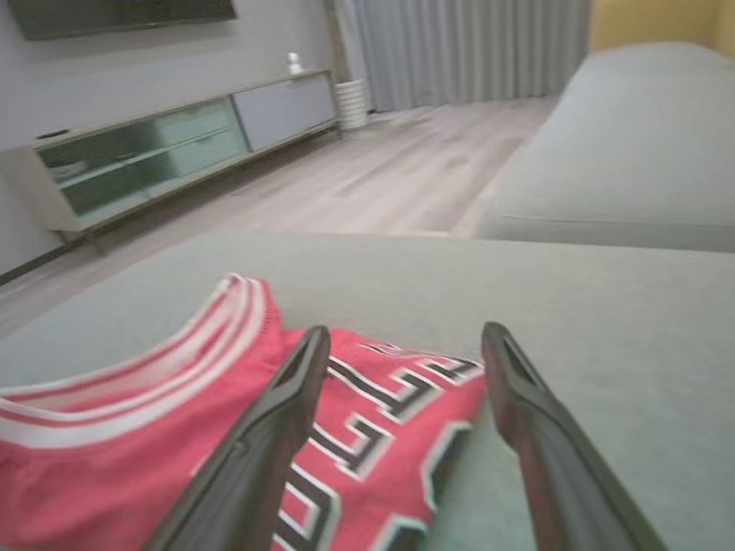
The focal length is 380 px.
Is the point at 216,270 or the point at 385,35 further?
the point at 385,35

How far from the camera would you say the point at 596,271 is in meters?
0.279

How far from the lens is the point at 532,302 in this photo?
0.256 metres

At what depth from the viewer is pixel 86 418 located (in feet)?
0.657

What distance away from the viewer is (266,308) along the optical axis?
25.3cm

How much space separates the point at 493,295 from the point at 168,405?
215 millimetres

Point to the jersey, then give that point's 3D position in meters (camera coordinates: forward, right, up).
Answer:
(101, 444), at (0.189, -0.132, -0.084)

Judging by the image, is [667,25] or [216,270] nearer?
[216,270]

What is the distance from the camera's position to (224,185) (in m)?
2.492

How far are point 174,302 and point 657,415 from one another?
39.9 centimetres

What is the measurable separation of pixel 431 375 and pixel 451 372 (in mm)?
11

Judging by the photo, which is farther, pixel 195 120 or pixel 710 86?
pixel 195 120

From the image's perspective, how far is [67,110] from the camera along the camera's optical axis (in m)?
1.902

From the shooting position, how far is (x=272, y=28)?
2.794 metres

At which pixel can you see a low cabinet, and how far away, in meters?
[140, 160], 1.929 meters

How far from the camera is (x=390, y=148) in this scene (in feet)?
8.159

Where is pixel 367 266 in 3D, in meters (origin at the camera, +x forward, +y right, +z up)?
(0.358, 0.000, 0.008)

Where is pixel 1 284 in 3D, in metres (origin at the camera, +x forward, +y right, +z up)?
(1.810, -1.669, -0.042)

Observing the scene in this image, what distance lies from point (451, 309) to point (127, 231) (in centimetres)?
225.5
